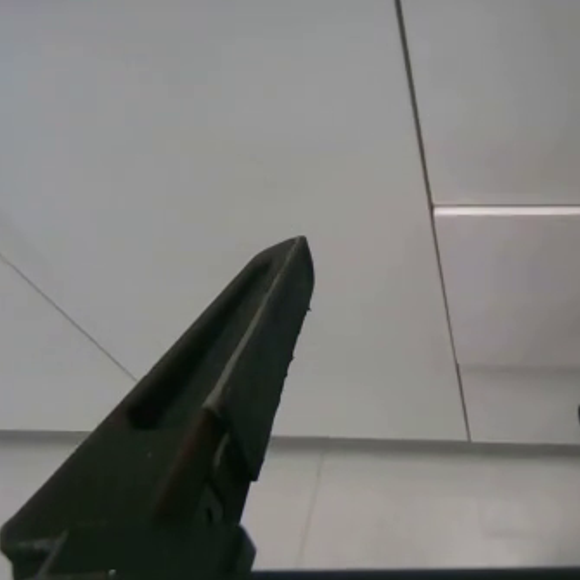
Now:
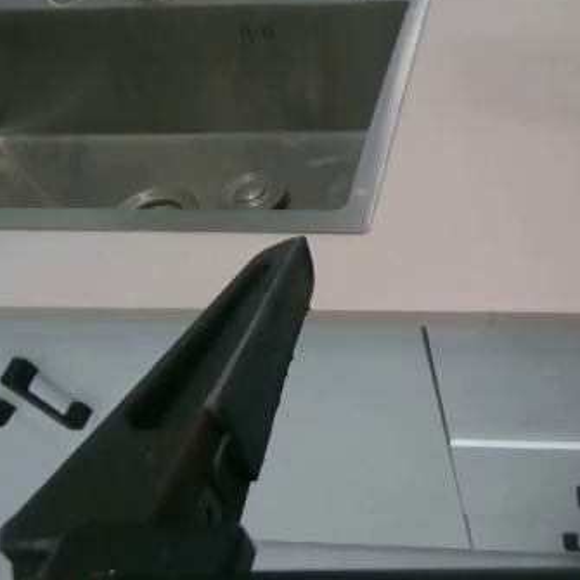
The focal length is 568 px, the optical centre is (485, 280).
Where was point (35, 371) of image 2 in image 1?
out of view
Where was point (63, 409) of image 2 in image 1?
out of view
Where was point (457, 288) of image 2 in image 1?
out of view
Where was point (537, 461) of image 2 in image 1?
[550, 238]
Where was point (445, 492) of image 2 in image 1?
[431, 320]
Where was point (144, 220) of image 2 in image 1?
out of view
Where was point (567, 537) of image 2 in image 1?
out of view
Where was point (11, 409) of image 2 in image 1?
out of view
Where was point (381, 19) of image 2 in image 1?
out of view
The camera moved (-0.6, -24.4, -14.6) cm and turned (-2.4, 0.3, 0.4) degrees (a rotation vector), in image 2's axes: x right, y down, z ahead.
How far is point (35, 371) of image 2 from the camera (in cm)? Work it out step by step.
Match in image 1: out of view, so can't triangulate
Estimated depth ≈ 47.3 cm
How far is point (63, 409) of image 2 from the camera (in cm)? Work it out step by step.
Match in image 1: out of view, so can't triangulate
Estimated depth ≈ 52.9 cm
